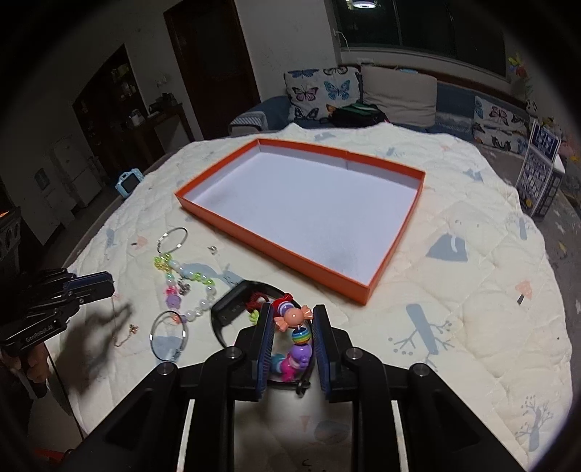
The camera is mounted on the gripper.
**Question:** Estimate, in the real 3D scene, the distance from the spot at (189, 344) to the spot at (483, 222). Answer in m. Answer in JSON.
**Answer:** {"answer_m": 0.333}

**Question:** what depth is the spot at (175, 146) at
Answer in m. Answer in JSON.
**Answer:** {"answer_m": 2.481}

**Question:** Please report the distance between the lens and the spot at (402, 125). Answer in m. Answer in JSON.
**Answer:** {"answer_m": 1.295}

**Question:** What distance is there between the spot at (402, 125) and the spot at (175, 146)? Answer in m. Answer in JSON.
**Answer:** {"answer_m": 2.711}

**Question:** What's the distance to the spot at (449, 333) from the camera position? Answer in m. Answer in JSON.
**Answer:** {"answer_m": 0.131}

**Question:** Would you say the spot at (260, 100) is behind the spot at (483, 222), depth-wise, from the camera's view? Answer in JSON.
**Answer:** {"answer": true}

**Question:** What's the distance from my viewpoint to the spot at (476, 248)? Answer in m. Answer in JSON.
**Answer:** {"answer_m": 0.169}

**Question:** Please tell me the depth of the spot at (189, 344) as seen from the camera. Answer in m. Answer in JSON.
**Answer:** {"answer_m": 0.167}

